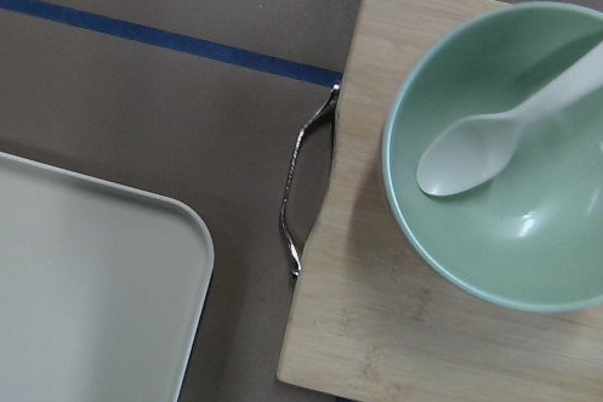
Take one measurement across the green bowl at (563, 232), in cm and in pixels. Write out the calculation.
True size ≈ 13.2 cm
Edge pixels: (523, 4), (523, 309)
Size in the image = 309 - 4 = 305 px
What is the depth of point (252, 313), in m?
0.332
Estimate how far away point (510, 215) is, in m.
0.296
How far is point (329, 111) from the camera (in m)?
0.330
